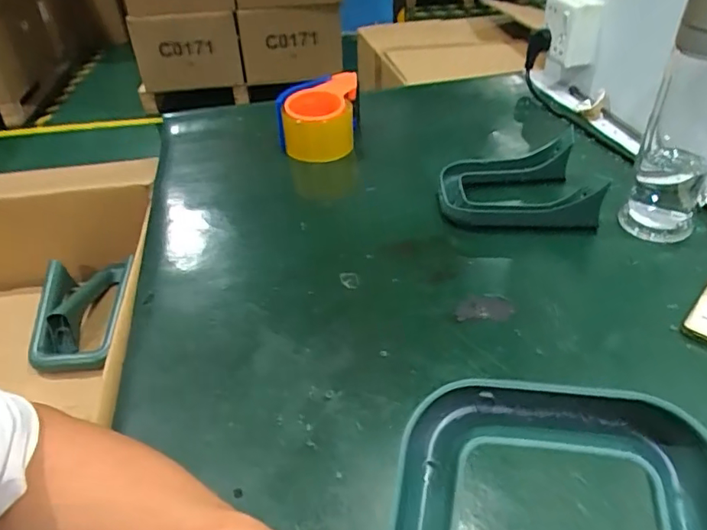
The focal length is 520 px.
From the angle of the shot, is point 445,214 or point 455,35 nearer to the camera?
point 445,214

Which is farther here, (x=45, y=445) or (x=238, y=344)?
(x=238, y=344)

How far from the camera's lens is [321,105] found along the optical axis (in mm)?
701

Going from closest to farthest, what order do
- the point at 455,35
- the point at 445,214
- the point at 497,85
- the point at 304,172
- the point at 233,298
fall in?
the point at 233,298 → the point at 445,214 → the point at 304,172 → the point at 497,85 → the point at 455,35

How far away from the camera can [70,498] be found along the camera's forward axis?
27.8 cm

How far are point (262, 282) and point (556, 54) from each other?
60.9 cm

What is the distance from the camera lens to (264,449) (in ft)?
1.23

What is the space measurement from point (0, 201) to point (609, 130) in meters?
0.81

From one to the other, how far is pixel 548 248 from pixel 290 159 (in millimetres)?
362

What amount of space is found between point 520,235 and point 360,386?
25.6cm

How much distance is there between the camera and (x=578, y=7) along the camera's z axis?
73.7cm

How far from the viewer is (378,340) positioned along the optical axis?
0.45m

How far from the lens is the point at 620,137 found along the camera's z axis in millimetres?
730

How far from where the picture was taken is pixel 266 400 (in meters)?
0.40

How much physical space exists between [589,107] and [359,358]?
22.98 inches

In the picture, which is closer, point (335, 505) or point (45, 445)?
point (45, 445)

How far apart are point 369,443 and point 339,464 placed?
0.085ft

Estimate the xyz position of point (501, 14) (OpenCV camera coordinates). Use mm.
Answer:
(317, -537, 1125)

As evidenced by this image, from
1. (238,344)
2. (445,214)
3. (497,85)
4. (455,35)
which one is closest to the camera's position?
(238,344)

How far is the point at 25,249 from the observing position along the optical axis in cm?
68.8

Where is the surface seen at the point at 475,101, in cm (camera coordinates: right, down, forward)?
(18.9, -25.3, 81.3)

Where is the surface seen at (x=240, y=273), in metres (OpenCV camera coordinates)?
(-0.114, 0.008, 0.528)

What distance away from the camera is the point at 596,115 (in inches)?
30.22
